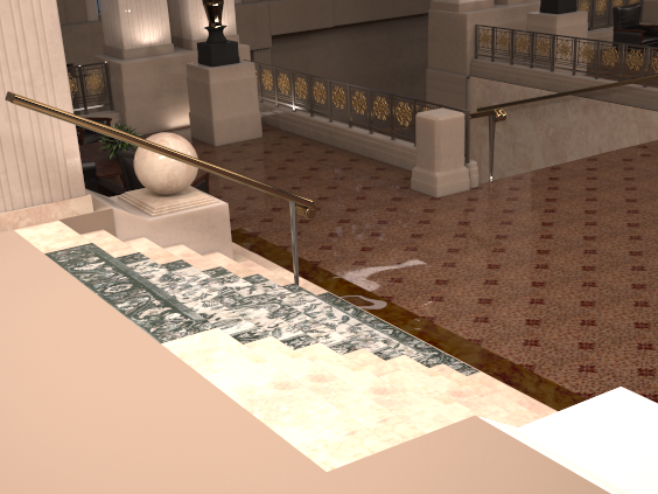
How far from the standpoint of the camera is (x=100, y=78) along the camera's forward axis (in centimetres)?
1459

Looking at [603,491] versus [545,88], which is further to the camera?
[545,88]

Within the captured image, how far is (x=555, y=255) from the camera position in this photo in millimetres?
9013

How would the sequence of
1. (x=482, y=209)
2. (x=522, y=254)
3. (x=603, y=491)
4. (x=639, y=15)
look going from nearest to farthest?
1. (x=603, y=491)
2. (x=522, y=254)
3. (x=482, y=209)
4. (x=639, y=15)

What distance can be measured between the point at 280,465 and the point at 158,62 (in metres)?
10.8

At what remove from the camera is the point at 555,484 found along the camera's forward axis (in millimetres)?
3834

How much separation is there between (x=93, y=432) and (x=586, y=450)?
2125 millimetres

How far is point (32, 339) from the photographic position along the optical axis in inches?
212

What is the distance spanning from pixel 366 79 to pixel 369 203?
1471 cm

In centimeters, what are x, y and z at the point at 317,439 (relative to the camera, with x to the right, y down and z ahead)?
(-5, 80, 424)

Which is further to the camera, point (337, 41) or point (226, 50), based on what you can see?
point (337, 41)

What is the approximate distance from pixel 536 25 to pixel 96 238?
35.8 ft

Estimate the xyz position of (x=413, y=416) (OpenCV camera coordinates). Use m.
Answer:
(0.41, 0.82, 4.94)

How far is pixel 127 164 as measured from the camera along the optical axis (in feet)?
31.9

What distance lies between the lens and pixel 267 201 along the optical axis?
11.0m

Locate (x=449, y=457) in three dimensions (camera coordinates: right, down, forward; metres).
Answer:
(0.48, 0.84, 4.06)

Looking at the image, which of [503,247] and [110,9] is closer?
[503,247]

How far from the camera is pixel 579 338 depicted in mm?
7369

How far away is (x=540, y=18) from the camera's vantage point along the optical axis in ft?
53.9

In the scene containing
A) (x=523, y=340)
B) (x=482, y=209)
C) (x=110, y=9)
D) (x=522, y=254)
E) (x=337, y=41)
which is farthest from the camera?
(x=337, y=41)

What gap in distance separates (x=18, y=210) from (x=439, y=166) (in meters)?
4.88

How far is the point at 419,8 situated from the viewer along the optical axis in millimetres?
24627

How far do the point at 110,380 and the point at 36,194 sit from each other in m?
2.79
